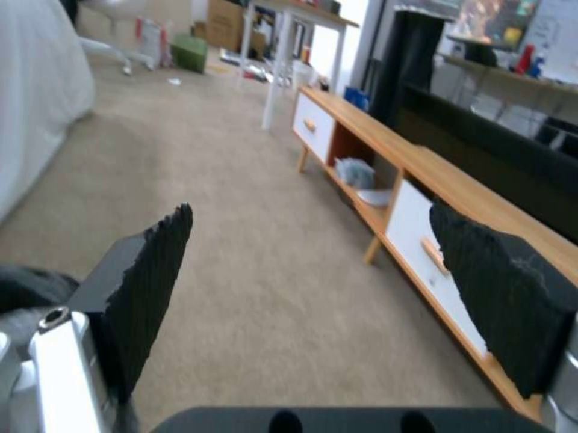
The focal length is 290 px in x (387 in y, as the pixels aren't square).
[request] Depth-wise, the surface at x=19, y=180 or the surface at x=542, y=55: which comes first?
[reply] the surface at x=19, y=180
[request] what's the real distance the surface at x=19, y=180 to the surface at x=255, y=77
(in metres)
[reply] roughly 3.08 m
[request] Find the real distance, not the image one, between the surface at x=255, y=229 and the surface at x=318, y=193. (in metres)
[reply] roughly 0.54 m
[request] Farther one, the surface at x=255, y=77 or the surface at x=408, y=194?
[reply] the surface at x=255, y=77
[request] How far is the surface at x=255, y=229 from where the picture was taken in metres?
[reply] roughly 1.24 m
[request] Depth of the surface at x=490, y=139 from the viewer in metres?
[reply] roughly 1.12 m
